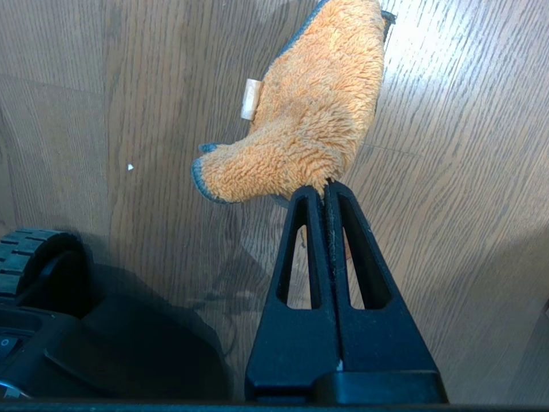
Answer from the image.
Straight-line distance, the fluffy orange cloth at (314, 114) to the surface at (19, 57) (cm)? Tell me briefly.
I'd say 43.4 cm.
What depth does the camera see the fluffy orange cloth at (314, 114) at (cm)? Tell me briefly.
It's 14.8 cm away.
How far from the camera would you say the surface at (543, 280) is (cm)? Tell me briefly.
I'd estimate 47.7 cm.
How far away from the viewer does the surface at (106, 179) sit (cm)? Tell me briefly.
47.8 cm, roughly.
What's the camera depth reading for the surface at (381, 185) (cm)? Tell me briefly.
44.5 cm.
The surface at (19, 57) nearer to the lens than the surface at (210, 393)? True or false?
true
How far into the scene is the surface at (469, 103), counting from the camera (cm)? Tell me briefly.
Close to 39.8 cm.
